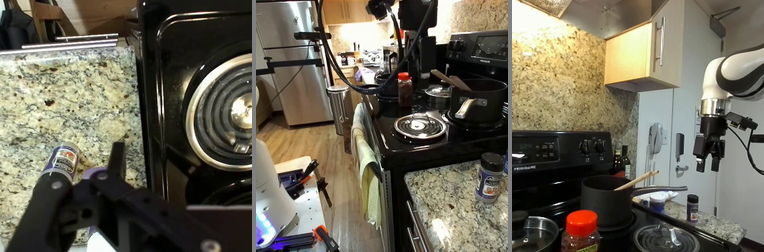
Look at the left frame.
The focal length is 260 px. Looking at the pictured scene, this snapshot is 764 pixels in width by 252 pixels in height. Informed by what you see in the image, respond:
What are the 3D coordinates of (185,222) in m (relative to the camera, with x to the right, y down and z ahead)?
(0.018, 0.029, 0.077)

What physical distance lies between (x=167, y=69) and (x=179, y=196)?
0.204 metres

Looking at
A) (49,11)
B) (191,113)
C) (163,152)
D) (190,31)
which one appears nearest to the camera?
(190,31)

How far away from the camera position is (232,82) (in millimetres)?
326

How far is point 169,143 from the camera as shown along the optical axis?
0.369 meters

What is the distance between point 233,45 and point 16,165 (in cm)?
37.6

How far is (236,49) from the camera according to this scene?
0.316 metres

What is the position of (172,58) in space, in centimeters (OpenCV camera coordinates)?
(6.0, -8.6, 32.3)

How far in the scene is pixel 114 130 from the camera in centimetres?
41.7

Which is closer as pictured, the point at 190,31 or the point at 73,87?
the point at 190,31

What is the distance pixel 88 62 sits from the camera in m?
0.377

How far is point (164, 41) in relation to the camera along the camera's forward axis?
315 millimetres

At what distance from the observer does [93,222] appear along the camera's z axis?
0.386ft

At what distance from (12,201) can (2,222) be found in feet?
0.173

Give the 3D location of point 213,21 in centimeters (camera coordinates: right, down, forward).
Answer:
(10.8, -12.8, 30.7)

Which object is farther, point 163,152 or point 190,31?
point 163,152

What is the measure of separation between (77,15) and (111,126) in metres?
0.861

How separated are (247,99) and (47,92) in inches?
11.27

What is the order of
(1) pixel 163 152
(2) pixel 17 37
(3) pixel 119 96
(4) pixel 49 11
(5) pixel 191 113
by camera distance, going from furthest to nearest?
(4) pixel 49 11, (2) pixel 17 37, (3) pixel 119 96, (1) pixel 163 152, (5) pixel 191 113

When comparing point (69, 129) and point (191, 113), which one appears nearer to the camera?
point (191, 113)

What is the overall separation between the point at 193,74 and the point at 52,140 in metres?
0.242

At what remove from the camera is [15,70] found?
381 mm

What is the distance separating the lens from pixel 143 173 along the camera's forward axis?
0.448m
